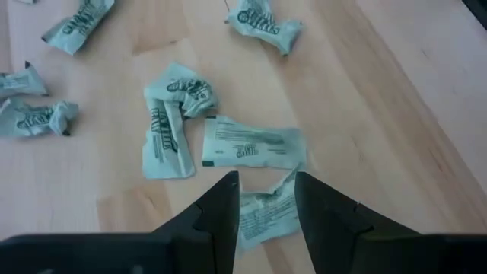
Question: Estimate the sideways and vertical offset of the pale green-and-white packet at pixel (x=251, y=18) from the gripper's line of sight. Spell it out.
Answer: Zero inches left; three inches up.

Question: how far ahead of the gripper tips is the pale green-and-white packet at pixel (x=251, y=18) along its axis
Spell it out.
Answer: Three inches.

